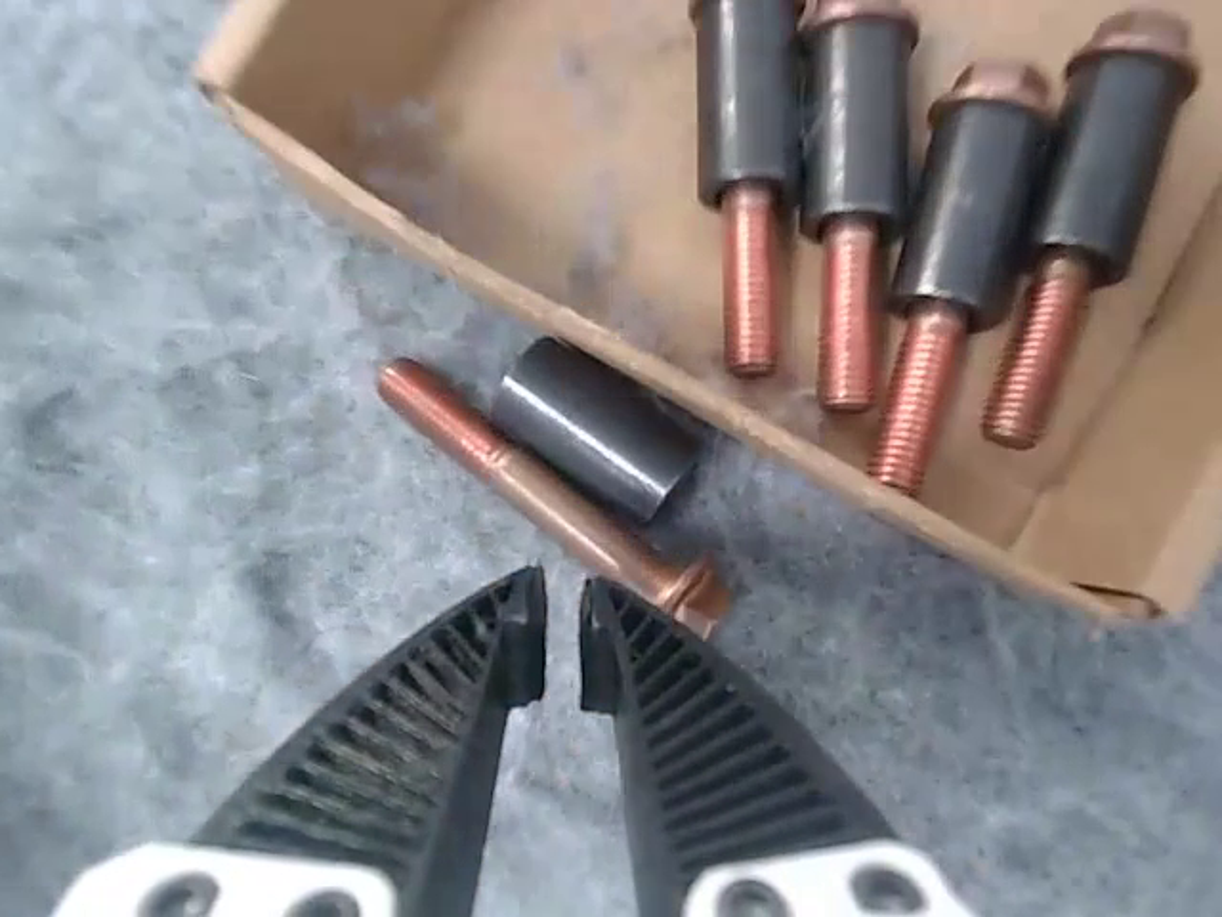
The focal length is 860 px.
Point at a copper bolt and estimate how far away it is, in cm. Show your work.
Location: (690, 593)
Endpoints: (378, 378), (723, 615)
Span in the image = sqrt((723 - 378)^2 + (615 - 378)^2) = 419 px
True span ≈ 7.6 cm
Depth = focal length * true span / span in the image = 860 * 7.6 / 419 = 15.6 cm
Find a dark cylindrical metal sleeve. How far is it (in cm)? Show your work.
Location: (566, 405)
Endpoints: (514, 367), (677, 484)
Span in the image = sqrt((677 - 514)^2 + (484 - 367)^2) = 201 px
True span ≈ 3.5 cm
Depth = focal length * true span / span in the image = 860 * 3.5 / 201 = 15.0 cm
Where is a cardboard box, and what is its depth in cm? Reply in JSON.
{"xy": [503, 138], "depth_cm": 17.0}
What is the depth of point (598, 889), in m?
0.14
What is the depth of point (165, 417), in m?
0.17
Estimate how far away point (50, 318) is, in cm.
17.3
